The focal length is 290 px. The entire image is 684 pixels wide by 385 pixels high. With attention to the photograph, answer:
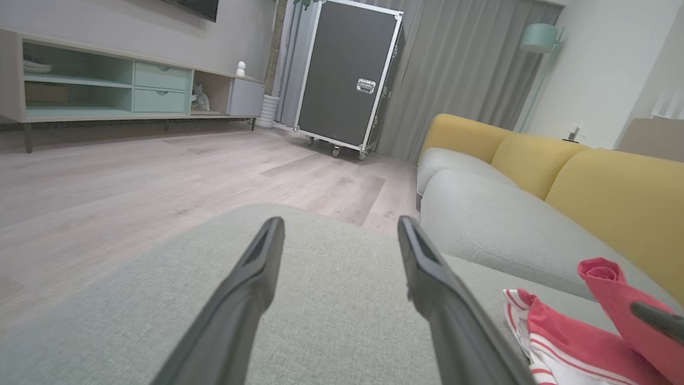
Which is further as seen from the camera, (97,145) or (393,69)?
(393,69)

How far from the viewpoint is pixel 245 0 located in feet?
9.15

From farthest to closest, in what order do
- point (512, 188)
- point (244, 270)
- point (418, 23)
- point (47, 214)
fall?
point (418, 23), point (512, 188), point (47, 214), point (244, 270)

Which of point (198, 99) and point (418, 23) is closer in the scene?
point (198, 99)

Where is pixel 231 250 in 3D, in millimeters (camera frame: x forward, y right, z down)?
(344, -133, 70)

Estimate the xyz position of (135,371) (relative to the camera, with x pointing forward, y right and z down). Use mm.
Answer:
(186, -142, 123)

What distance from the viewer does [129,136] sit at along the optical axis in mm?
1833

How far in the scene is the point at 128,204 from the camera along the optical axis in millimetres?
1085

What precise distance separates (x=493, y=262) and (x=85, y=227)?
3.890 feet

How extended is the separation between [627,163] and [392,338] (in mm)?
1375

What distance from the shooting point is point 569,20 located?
9.371 ft

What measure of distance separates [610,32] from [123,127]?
3.52m

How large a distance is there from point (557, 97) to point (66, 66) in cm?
360.0

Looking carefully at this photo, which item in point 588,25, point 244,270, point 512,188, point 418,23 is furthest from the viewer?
point 418,23

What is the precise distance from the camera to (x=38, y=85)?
1.36 m

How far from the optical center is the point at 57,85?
1449mm

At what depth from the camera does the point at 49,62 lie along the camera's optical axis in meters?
1.46

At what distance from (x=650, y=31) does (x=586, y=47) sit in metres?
0.79

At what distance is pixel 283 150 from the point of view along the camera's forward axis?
2580 mm

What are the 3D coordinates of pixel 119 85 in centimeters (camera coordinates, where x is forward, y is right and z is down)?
(156.7, -123.4, -59.2)

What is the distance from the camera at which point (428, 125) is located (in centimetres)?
363.1

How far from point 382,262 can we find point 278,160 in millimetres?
1944
